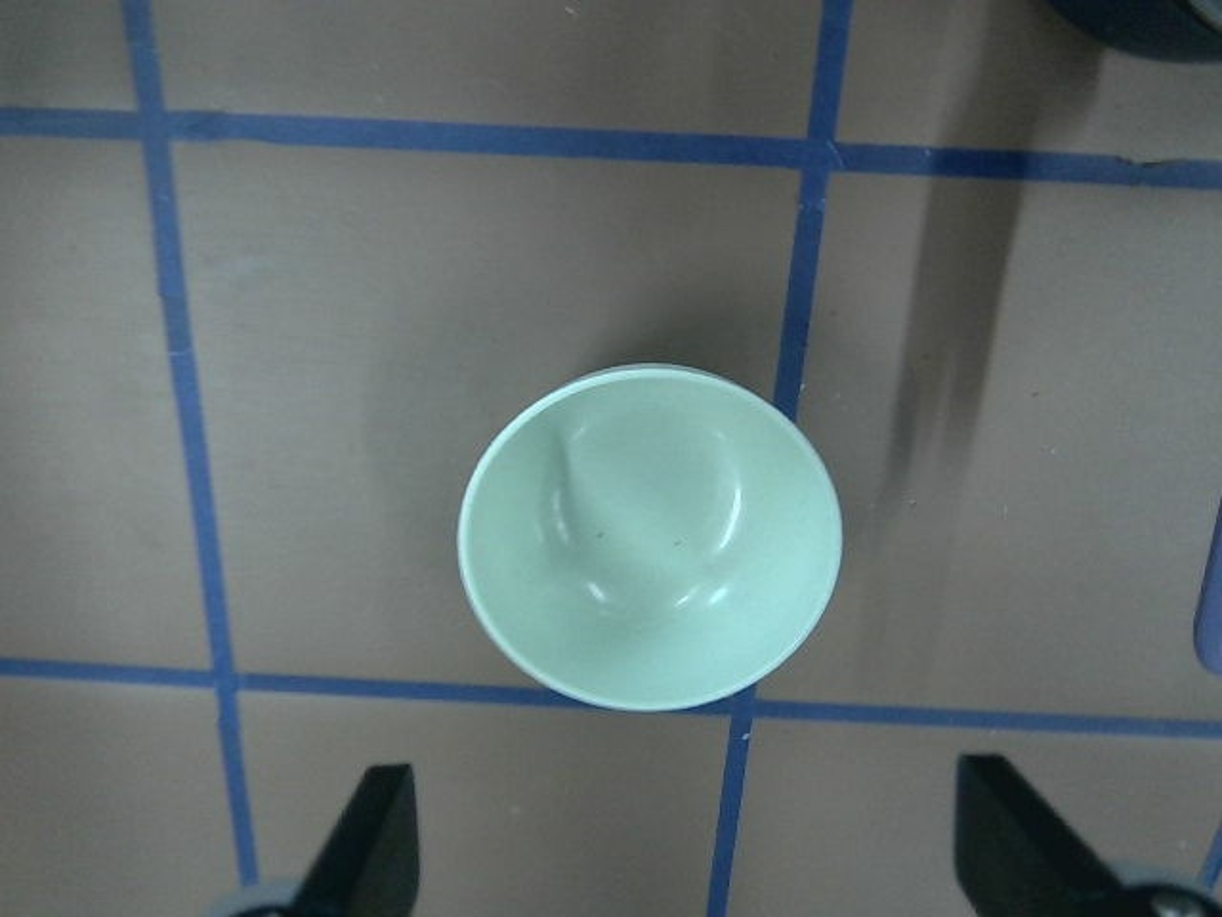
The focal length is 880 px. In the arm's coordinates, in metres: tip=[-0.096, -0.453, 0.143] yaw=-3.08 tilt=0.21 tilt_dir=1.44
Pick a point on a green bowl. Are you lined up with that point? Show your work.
Green bowl: pixel (652, 514)
Where the gripper would land: (666, 483)
Error right in the picture ≈ -0.006 m
Error up in the picture ≈ -0.013 m
Picture right, in the arm's axes = (cos(yaw), sin(yaw)) = (cos(-3.08), sin(-3.08)) = (-0.998, -0.062)
Picture up, in the arm's axes = (-sin(yaw), cos(yaw)) = (0.062, -0.998)
Move = error right × picture right + error up × picture up = -0.006 × (-0.998, -0.062) + (-0.013) × (0.062, -0.998) = (0.005, 0.013) m
Goal = tip + move = (-0.096, -0.453) + (0.005, 0.013) = (-0.091, -0.440) m
Length of the move = √(0.005² + 0.013²) = 0.014 m
Lined up (within 0.02 m)? 0.014 < 0.02, so yes
